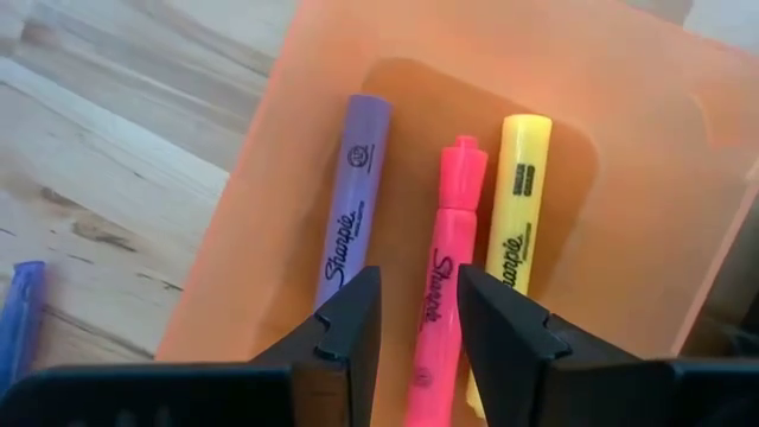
Q: What's the distance between the gripper's fingertips and the pink marker near 465,159 in inches? Format: JSON
A: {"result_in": 2.3}
Q: What's the distance between the gripper's fingertips and the purple marker near 368,118 in inches? Format: JSON
A: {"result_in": 2.8}
